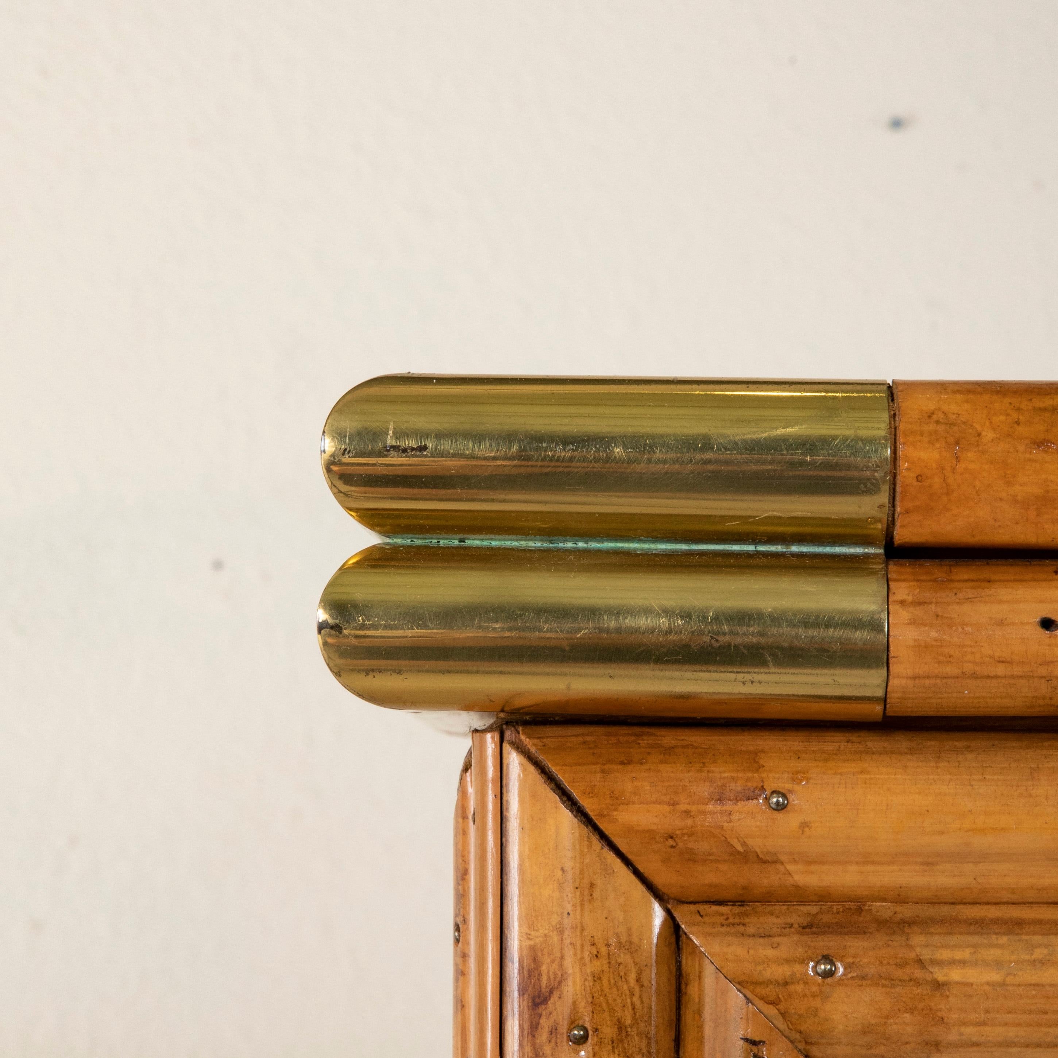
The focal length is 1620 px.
(1) The polished brass fitting at (x=615, y=459) — real length?
Solution: Looks like 9.4 cm.
(2) How wide must the gripper open to fit around the polished brass fitting at (x=615, y=459)?
Solution: About 2.6 cm.
(3) What is the distance between the camera and the polished brass fitting at (x=615, y=459)?
Solution: Depth: 26.9 cm.
